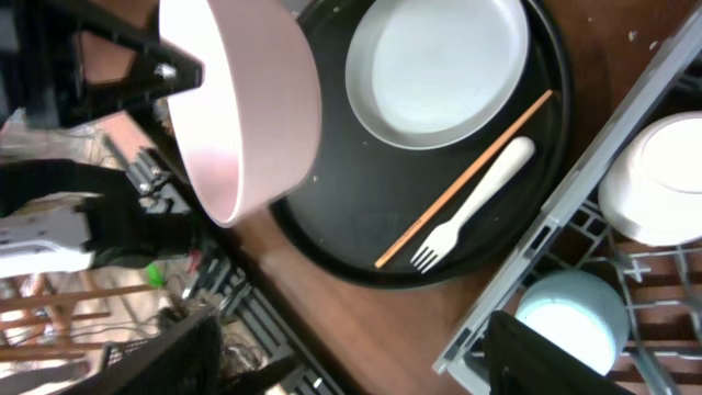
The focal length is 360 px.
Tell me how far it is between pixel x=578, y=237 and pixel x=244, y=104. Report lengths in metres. 0.291m.
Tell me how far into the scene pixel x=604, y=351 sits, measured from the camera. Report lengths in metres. 0.209m.
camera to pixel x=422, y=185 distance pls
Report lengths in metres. 0.377m.
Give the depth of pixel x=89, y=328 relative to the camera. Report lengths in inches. 75.5in.
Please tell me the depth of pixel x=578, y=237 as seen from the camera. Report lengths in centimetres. 29.8cm.
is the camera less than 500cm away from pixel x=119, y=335 Yes.
